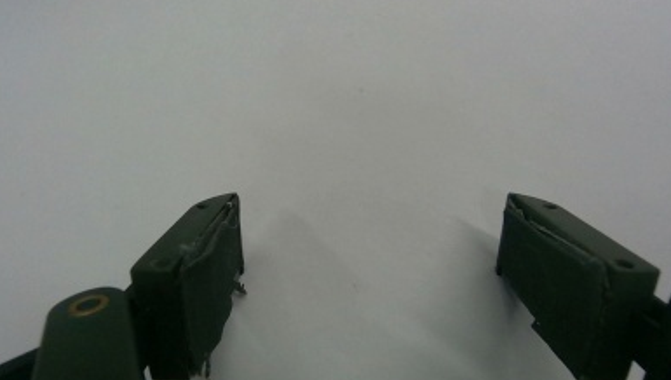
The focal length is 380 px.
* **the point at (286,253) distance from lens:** 11.2 cm
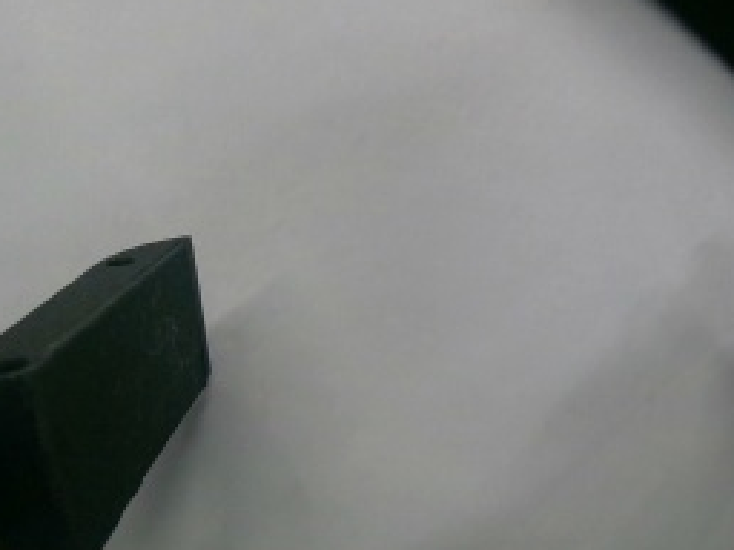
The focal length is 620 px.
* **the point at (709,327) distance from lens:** 10.2 cm
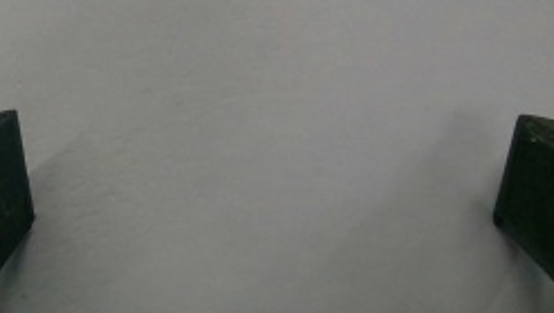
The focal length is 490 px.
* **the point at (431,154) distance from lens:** 11.0 cm
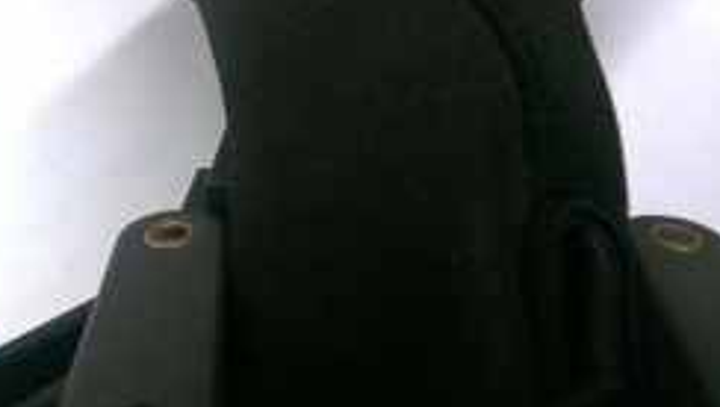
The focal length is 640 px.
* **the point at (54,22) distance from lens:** 15.7 cm
